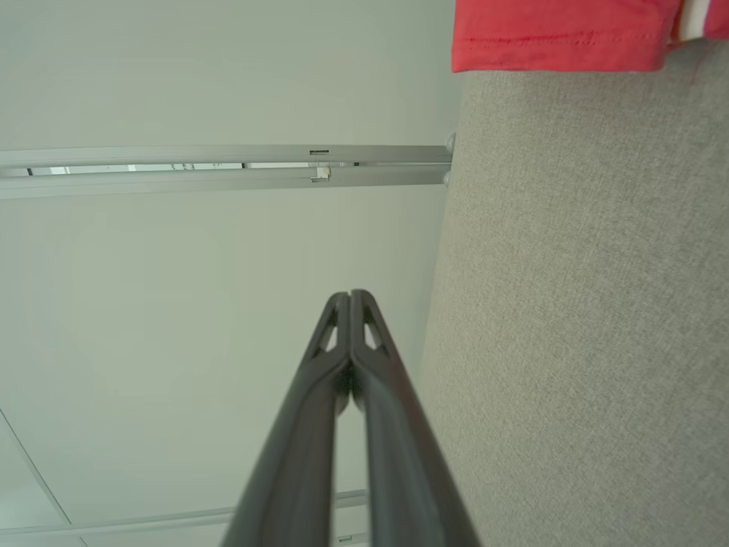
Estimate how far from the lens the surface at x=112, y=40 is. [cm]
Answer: About 44.0 cm
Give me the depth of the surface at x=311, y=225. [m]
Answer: About 0.596 m
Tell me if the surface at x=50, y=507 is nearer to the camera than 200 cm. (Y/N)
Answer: Y
